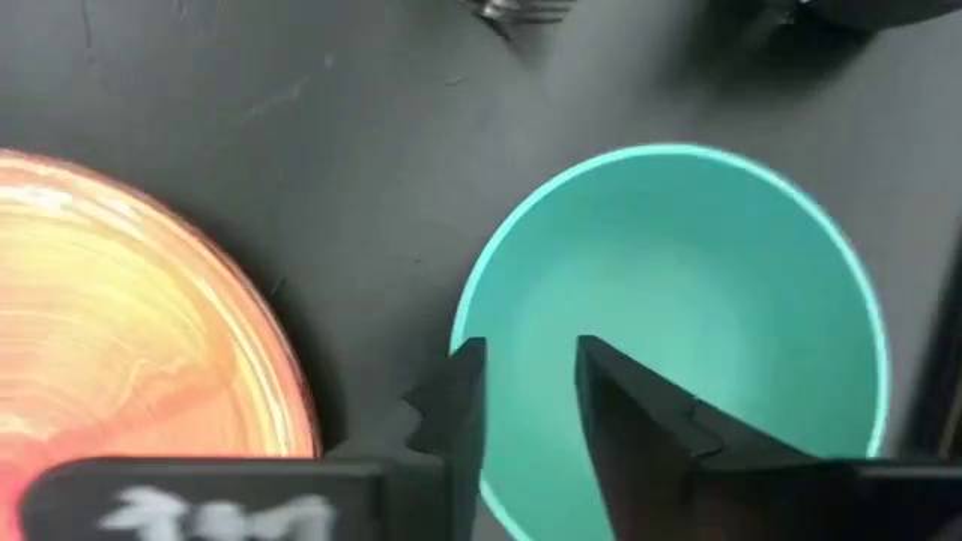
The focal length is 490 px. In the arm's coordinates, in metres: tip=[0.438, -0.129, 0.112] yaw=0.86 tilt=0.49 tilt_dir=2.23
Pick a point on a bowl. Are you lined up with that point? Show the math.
Bowl: pixel (666, 253)
Spot straight below the gripper: (479, 343)
Error right in the image ~ 0.082 m
Error up in the image ~ 0.041 m
Image right, in the arm's axes = (cos(yaw), sin(yaw)) = (cos(0.86), sin(0.86)) = (0.652, 0.758)
Image up, in the arm's axes = (-sin(yaw), cos(yaw)) = (-0.758, 0.652)
Move = error right * image right + error up * image up = 0.082 * (0.652, 0.758) + 0.041 * (-0.758, 0.652) = (0.022, 0.089) m
Goal = tip + move = (0.438, -0.129) + (0.022, 0.089) = (0.460, -0.040) m
Length of the move = sqrt(0.022**2 + 0.089**2) = 0.092 m
Lined up (within 0.02 m)? 0.092 >= 0.02, so no
